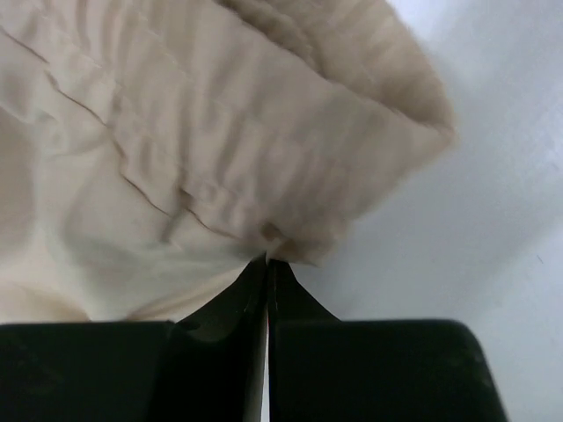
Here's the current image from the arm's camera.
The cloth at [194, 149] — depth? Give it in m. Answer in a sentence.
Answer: The camera sees the cloth at [194, 149] at a depth of 0.129 m.
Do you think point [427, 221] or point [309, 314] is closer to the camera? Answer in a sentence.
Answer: Comparing point [427, 221] and point [309, 314], the smaller distance from the camera belongs to point [309, 314].
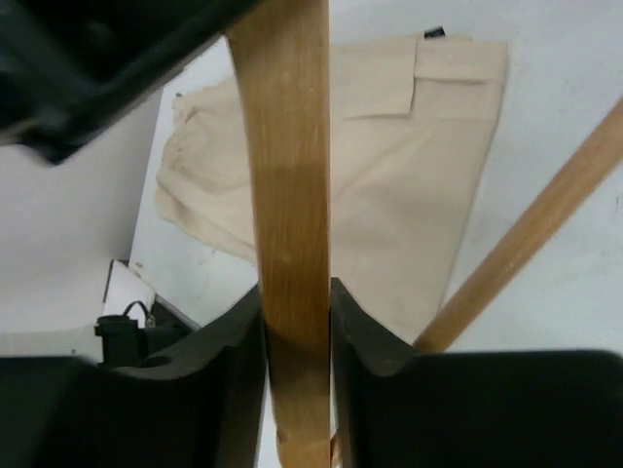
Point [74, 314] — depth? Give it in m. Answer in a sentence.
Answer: The camera sees point [74, 314] at a depth of 0.769 m.
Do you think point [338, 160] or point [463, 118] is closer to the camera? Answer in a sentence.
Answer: Comparing point [338, 160] and point [463, 118], the smaller distance from the camera belongs to point [463, 118].
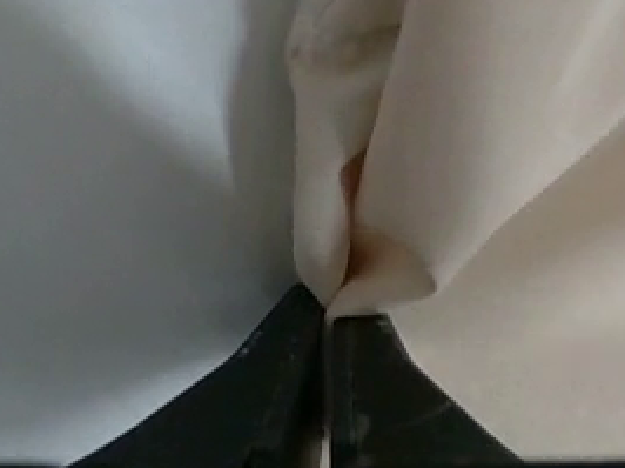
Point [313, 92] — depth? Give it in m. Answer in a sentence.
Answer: The camera sees point [313, 92] at a depth of 0.130 m.
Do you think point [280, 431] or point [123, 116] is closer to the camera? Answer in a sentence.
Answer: Comparing point [280, 431] and point [123, 116], the smaller distance from the camera belongs to point [280, 431].
